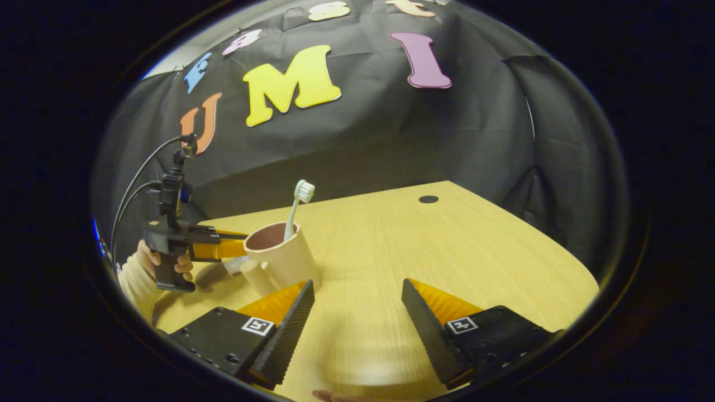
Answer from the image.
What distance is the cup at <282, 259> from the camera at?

approx. 18cm

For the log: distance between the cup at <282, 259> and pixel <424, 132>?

approx. 55cm

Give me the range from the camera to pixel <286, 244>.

approx. 18cm

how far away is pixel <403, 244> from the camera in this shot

approx. 30cm

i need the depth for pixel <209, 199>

approx. 58cm

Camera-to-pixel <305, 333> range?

approx. 15cm

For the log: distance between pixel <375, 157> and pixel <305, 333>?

approx. 53cm

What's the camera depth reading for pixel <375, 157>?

approx. 54cm

